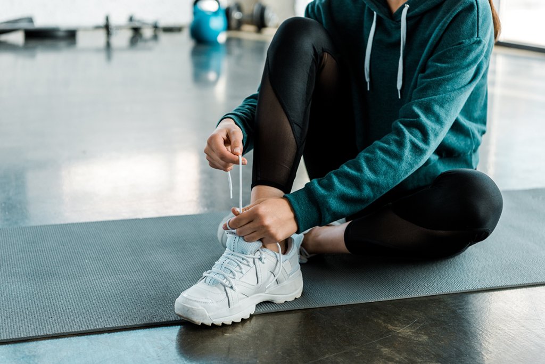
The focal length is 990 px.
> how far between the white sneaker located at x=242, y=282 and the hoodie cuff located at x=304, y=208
0.20 m
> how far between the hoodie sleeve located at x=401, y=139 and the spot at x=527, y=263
0.52 m
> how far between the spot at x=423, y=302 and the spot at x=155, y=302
0.54 m
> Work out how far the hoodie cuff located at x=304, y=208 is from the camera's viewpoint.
1.84 m
